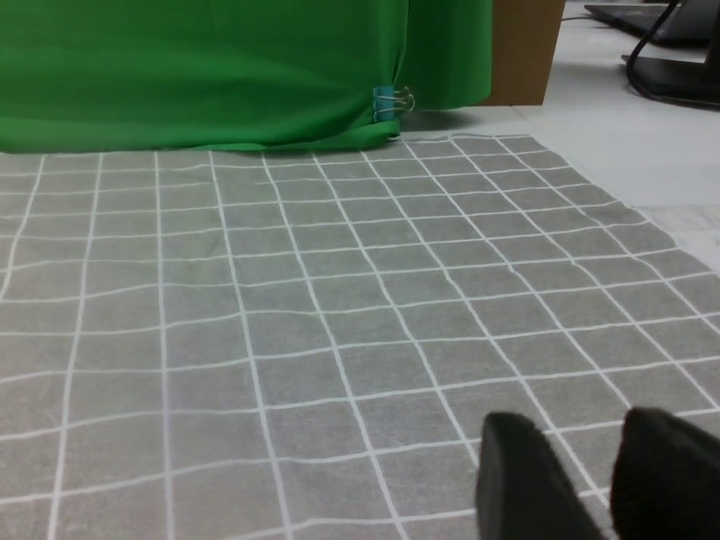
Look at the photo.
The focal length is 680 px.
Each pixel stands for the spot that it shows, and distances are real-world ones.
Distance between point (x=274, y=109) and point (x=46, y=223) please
221 millimetres
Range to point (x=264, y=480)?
291 millimetres
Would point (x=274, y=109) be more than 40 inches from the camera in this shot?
no
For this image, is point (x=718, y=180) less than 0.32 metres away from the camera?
no
